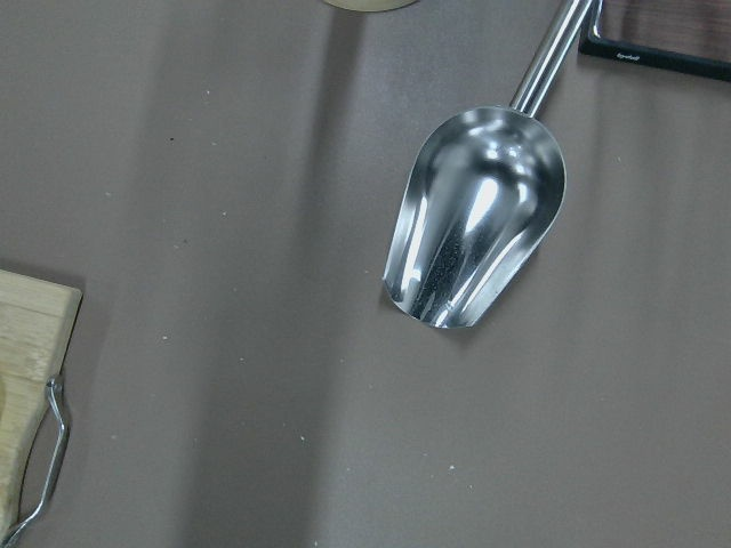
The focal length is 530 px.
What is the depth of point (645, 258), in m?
0.37
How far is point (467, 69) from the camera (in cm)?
38.8
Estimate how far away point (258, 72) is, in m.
0.39
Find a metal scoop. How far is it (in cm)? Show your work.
Position in the image: (483, 196)
Endpoints: (432, 132), (565, 183)
Size in the image = sqrt((565 - 432)^2 + (183 - 132)^2) = 142 px
Physical size: about 9.0 cm
Distance = focal length * physical size / size in the image = 530 * 9.0 / 142 = 33.6 cm
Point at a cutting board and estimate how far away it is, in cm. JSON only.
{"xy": [39, 308], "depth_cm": 35.5}
